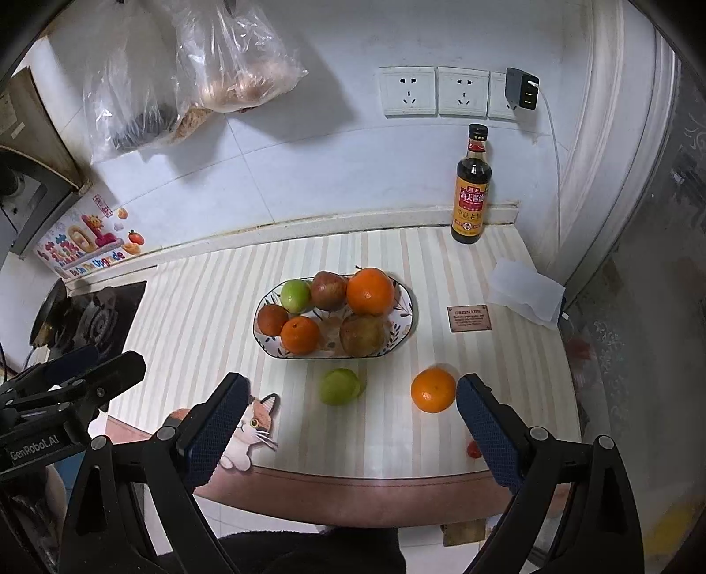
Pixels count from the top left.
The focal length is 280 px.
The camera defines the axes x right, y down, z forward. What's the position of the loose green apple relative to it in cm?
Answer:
(-1.6, 11.6, 36.0)
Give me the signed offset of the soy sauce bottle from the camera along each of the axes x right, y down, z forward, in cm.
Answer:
(20.4, -18.2, 41.5)
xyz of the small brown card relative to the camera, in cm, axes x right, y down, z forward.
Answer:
(19.6, 2.9, 43.1)
